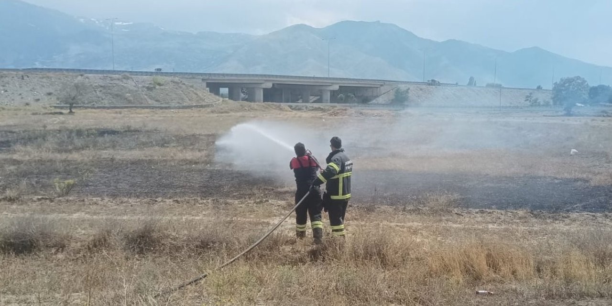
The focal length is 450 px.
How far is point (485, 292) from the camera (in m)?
5.695
